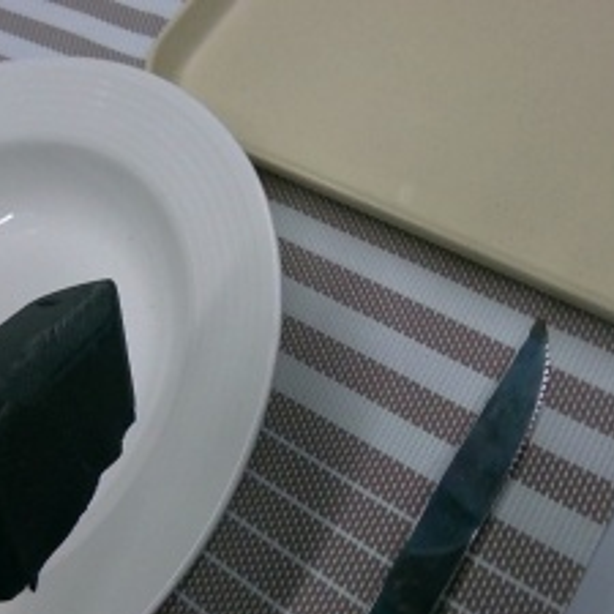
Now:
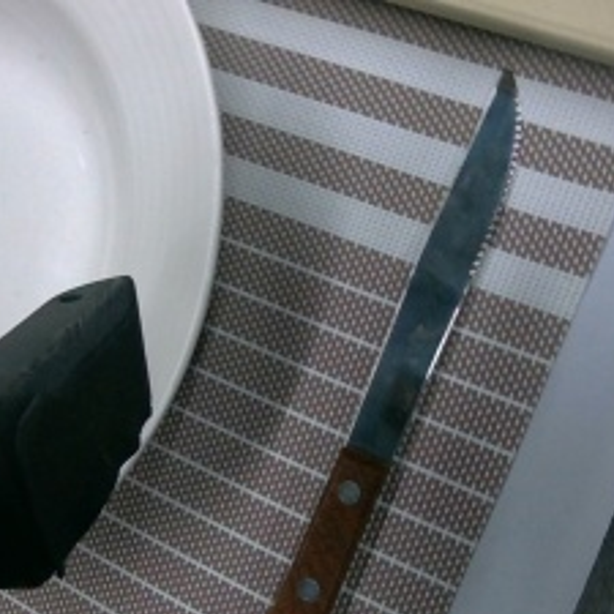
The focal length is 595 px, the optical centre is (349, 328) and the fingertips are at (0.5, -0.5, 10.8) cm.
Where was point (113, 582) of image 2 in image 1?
out of view
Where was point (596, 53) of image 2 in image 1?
out of view
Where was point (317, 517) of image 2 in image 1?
out of view
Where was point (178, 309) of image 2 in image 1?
[209, 487]
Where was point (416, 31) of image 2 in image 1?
[462, 273]
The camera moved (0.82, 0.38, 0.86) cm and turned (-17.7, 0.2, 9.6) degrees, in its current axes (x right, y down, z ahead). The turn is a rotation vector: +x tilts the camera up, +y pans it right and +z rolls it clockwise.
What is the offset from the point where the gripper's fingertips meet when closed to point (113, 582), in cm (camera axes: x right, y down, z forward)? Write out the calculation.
Match in image 1: out of view, so can't triangulate
Estimated depth ≈ 17.2 cm
Right of the camera = (x − centre x) × depth / focal length = (113 − 349) × 17.2 / 595 = -6.8 cm
Down from the camera = (y − centre y) × depth / focal length = (582 − 328) × 17.2 / 595 = 7.3 cm
Offset = (right, down, depth) − fingertips = (-6.8, 7.3, 17.2) − (0.5, -0.5, 10.8) = (-7.3, 7.8, 6.4) cm
Between the fingers? no
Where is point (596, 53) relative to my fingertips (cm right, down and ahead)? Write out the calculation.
Match in image 1: out of view, so can't triangulate
Estimated depth ≈ 14.5 cm
Right of the camera = (x − centre x) × depth / focal length = (596 − 349) × 14.5 / 595 = 6.0 cm
Down from the camera = (y − centre y) × depth / focal length = (53 − 328) × 14.5 / 595 = -6.7 cm
Offset = (right, down, depth) − fingertips = (6.0, -6.7, 14.5) − (0.5, -0.5, 10.8) = (5.5, -6.2, 3.7) cm
Between the fingers? no
